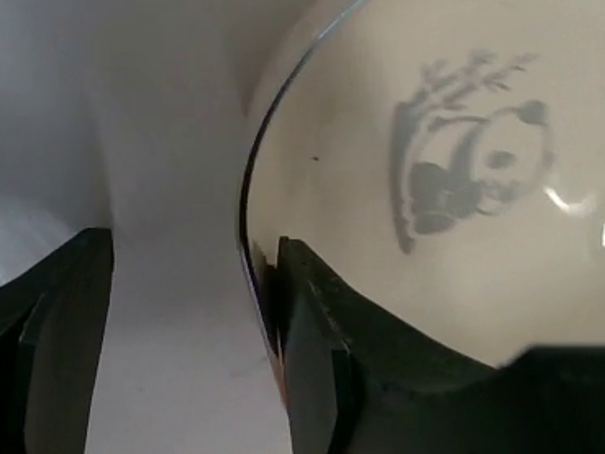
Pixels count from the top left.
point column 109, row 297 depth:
6.0 inches
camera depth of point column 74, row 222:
5.5 inches
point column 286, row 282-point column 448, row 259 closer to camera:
point column 286, row 282
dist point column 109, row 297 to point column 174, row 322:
0.9 inches
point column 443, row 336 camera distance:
8.5 inches
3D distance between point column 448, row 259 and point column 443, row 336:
1.2 inches
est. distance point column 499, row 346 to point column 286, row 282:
5.1 inches
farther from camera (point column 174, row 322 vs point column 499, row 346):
point column 499, row 346
